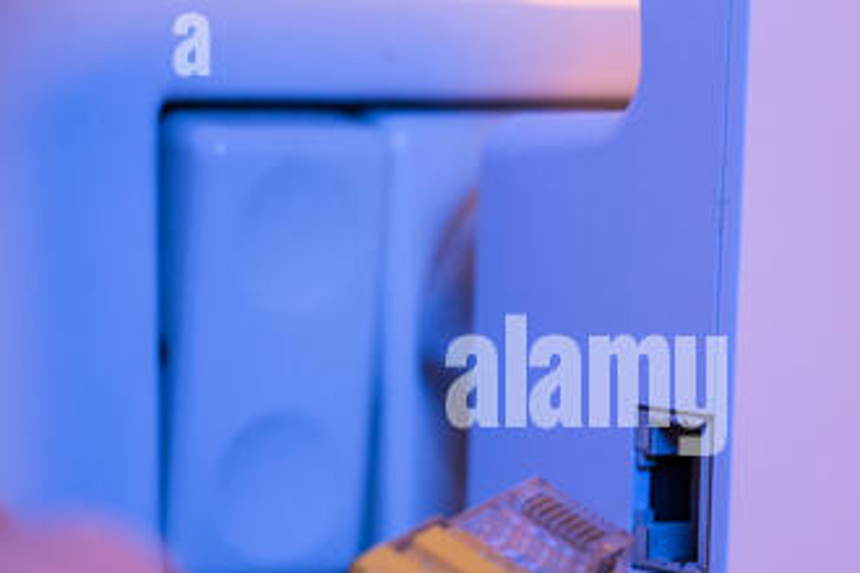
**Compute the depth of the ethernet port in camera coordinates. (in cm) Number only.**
22.8

